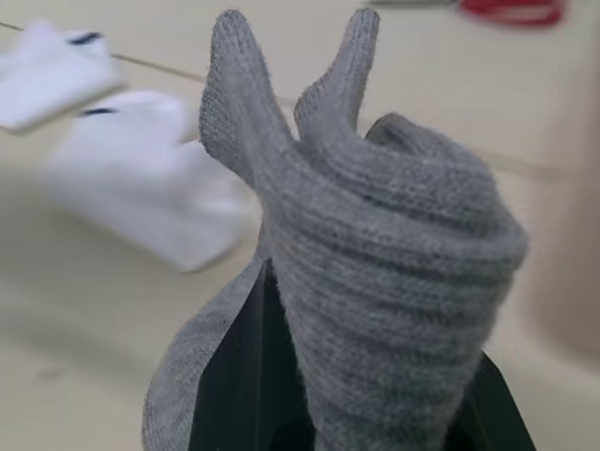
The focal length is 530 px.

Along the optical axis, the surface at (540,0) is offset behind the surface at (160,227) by 18.2 cm.
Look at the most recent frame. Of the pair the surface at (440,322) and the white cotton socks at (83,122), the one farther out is the white cotton socks at (83,122).
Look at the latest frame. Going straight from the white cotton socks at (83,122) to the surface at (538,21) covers 37.1 cm.
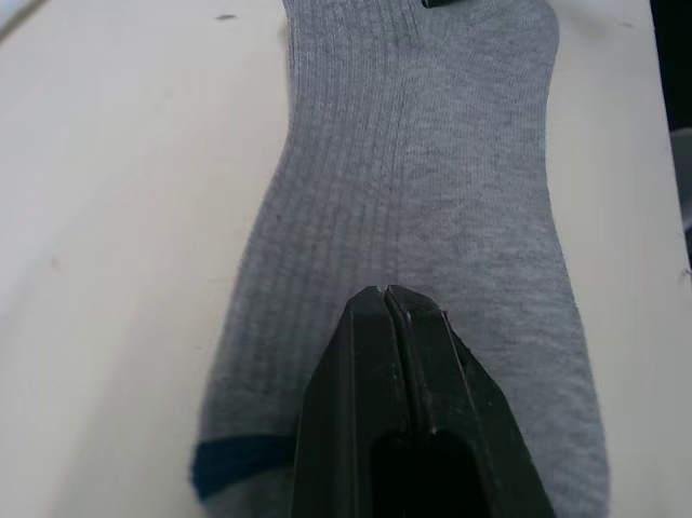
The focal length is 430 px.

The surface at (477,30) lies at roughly 13.9 cm from the camera.
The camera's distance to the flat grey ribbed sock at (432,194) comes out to 10.9 cm.
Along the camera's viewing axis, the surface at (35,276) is 12.0 cm out.
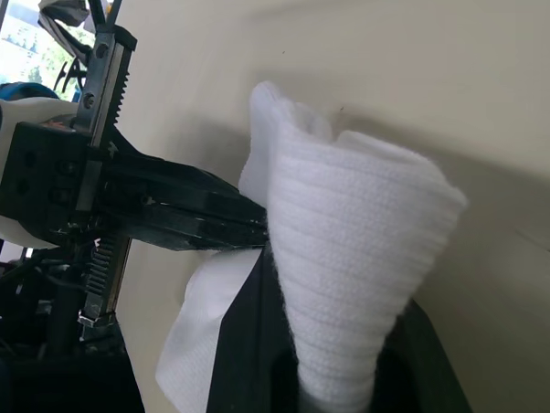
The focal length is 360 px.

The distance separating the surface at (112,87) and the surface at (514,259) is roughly 13.9 cm.
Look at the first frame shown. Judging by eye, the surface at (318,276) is 5.6 cm from the camera.
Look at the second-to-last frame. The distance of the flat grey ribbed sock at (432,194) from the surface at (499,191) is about 1.8 cm.
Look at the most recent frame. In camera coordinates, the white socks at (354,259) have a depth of 5.4 cm.
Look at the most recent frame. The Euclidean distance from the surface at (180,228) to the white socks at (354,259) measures 8.9 cm.
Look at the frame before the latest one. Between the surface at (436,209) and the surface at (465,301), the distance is 2.5 cm.
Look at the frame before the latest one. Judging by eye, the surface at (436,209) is 10.7 cm from the camera.
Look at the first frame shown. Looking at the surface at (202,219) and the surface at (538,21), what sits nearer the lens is the surface at (202,219).
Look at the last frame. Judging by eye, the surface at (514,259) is 7.9 cm from the camera.
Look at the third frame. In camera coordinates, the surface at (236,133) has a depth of 19.5 cm.
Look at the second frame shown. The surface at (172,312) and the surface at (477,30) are 12.7 cm apart.
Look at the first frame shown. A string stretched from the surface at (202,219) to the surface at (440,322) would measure 24.0 cm.
